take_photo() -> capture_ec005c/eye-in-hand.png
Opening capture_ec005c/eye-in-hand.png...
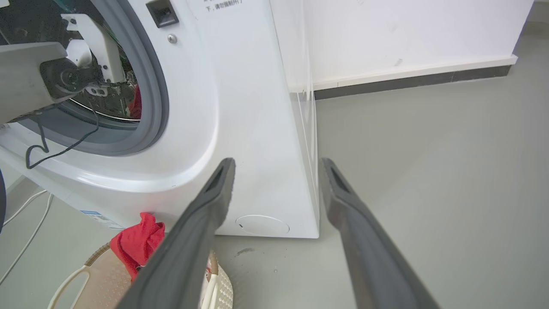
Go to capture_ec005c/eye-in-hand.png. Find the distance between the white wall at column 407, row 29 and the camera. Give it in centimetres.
65.0 centimetres.
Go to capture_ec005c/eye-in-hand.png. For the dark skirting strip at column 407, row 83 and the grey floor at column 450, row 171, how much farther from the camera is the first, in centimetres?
25.0 centimetres.
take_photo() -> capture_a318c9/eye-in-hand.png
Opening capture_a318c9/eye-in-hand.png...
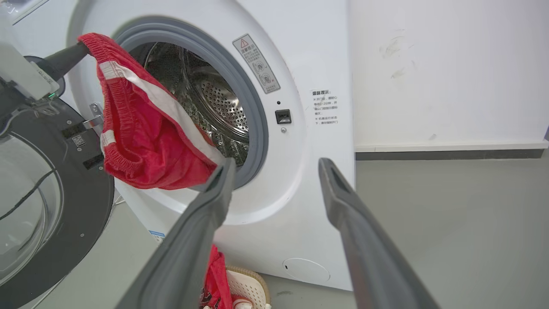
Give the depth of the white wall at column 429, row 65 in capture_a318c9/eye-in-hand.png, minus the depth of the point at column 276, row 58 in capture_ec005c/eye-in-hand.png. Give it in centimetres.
51.0 centimetres.
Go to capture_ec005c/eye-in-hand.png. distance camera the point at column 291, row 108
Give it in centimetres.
22.4 centimetres.
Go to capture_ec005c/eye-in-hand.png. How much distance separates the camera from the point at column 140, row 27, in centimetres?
20.1 centimetres.
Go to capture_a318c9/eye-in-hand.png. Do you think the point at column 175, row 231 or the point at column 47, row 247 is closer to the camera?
The point at column 175, row 231.
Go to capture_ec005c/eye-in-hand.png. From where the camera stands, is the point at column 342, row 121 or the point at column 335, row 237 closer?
The point at column 335, row 237.
